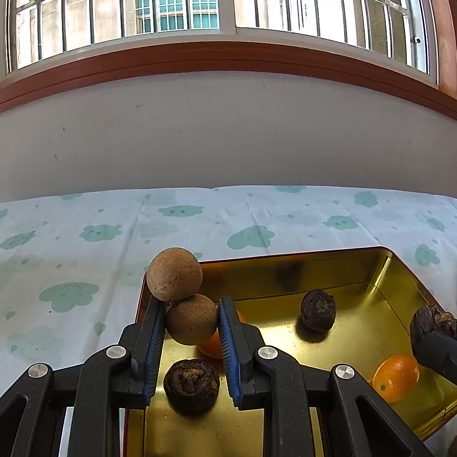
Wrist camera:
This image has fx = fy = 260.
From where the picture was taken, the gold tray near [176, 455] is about 12 centimeters away.
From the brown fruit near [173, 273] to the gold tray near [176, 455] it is 12 centimeters.
